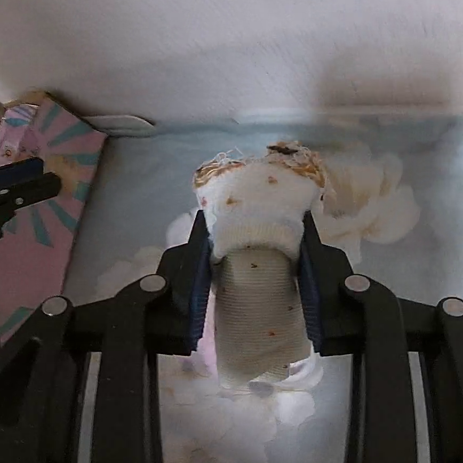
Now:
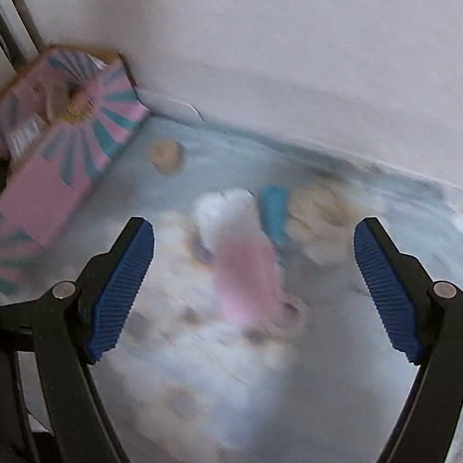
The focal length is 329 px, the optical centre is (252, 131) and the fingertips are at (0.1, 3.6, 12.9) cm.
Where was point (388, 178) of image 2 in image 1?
[395, 129]
